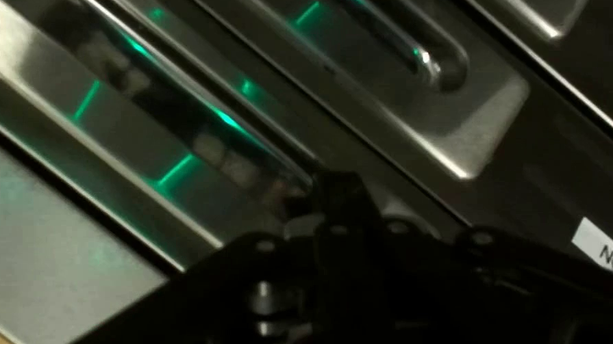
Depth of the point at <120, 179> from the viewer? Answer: 13.8 centimetres or so.
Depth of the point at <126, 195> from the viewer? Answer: 13.8 centimetres or so.
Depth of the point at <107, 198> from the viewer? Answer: 13.7 centimetres or so.
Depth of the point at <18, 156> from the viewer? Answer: 13.7 centimetres or so.
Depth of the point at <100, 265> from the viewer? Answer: 13.6 centimetres or so.
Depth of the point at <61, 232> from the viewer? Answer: 13.6 centimetres or so.
